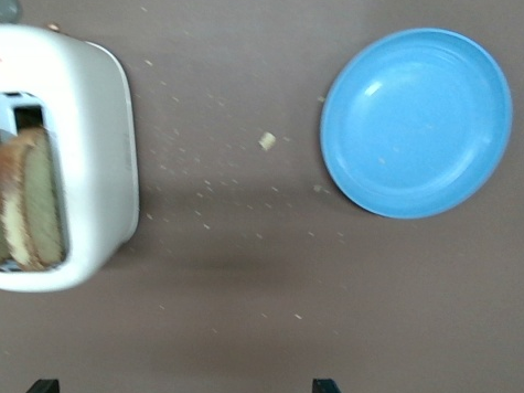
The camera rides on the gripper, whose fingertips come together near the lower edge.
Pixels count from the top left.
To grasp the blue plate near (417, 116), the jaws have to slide right.
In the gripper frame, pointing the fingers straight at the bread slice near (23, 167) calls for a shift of 12 cm left and 9 cm up.
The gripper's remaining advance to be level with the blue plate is 32 cm.
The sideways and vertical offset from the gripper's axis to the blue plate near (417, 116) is 23 cm right and 16 cm up.
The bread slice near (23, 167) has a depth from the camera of 30 cm.
